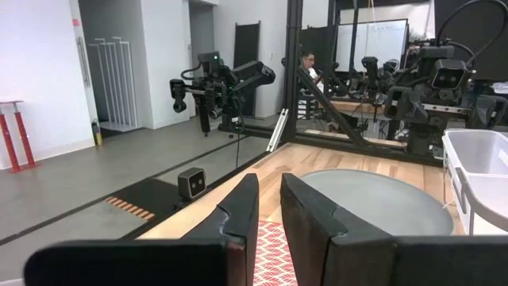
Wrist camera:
Seen from the wrist camera, the large grey plate located at (383, 199) sits off the gripper axis vertically, at 215 millimeters down.
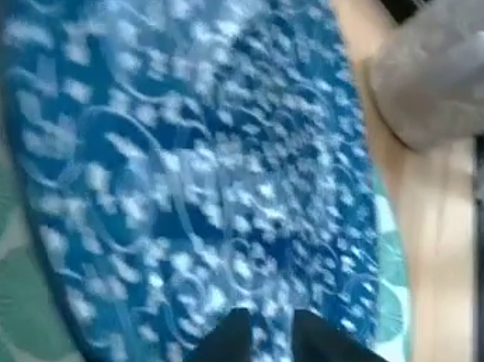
Seen from the wrist camera, the blue plate located at (185, 118) sits off the gripper axis vertically, at 44 millimeters up.
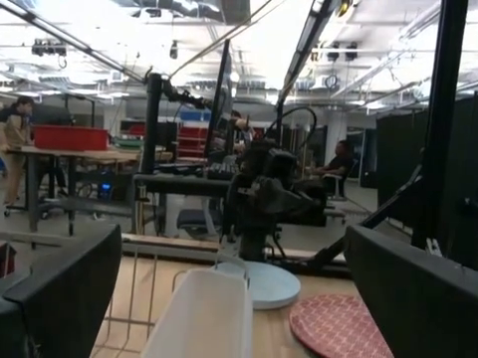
Seen from the wrist camera, the red patterned plate located at (333, 324) sits off the gripper axis vertically, at 305 millimeters down.
